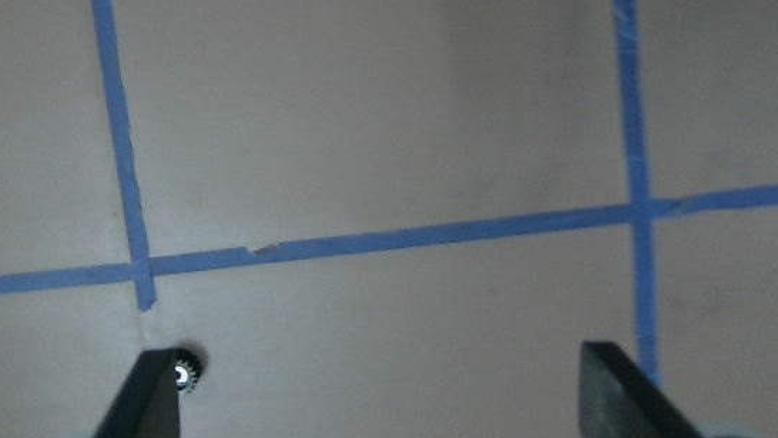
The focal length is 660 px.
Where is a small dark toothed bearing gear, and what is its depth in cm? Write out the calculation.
Pixel: (187, 364)
Edge pixels: (189, 350), (189, 391)
Span in pixels = 391 - 350 = 41 px
True span ~ 2.4 cm
Depth = focal length * true span / span in pixels = 660 * 2.4 / 41 = 38.6 cm
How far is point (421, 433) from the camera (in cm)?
37.9
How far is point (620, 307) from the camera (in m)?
0.360
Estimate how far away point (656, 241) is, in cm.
35.4
